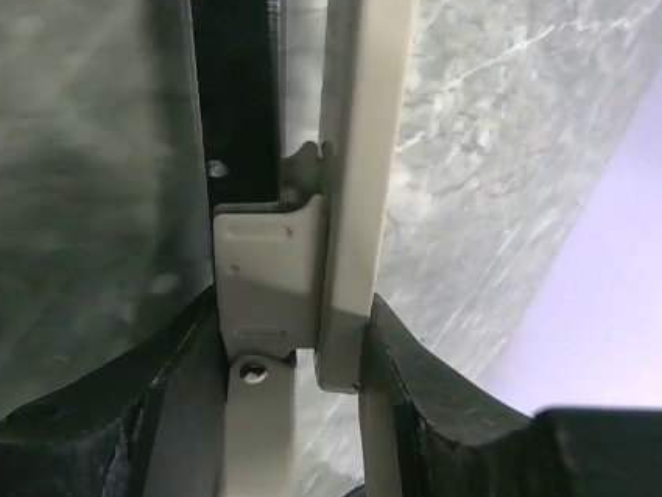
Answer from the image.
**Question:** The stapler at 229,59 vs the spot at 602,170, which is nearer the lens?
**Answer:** the stapler at 229,59

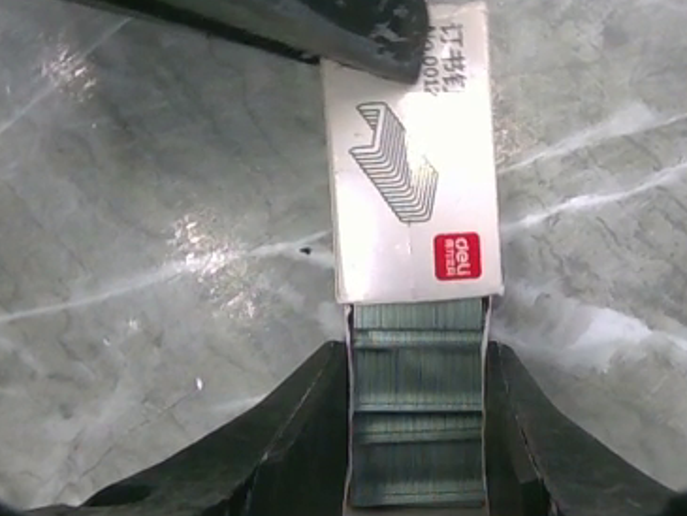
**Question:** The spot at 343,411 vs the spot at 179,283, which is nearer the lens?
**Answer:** the spot at 343,411

